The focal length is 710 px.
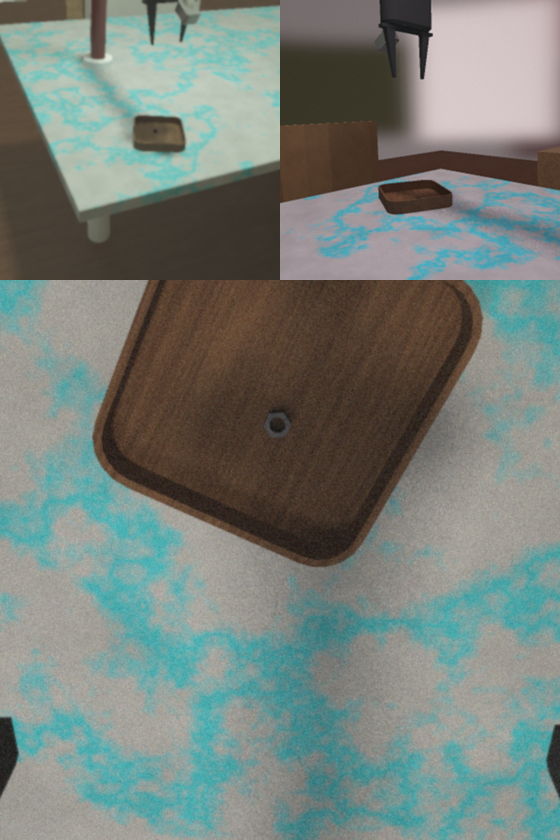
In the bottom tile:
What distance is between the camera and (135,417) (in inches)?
11.16

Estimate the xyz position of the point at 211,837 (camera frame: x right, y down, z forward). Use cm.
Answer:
(-3.7, 15.1, 38.8)

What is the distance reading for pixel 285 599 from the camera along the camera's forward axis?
1.058 feet

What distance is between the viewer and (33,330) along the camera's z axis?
0.272m

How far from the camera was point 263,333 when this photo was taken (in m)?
0.269

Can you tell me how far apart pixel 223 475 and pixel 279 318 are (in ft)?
0.218

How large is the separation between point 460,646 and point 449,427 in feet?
0.348

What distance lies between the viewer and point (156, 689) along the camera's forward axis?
346 mm

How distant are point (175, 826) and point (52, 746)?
0.264 ft

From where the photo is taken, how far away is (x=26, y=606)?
32.6 centimetres

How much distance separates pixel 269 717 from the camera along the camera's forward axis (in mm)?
352

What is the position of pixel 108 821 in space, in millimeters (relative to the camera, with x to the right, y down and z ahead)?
(-92, 140, 384)

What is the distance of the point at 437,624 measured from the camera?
12.89 inches

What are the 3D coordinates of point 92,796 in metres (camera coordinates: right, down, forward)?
(-0.099, 0.124, 0.376)

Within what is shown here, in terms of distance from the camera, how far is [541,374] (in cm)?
27.7
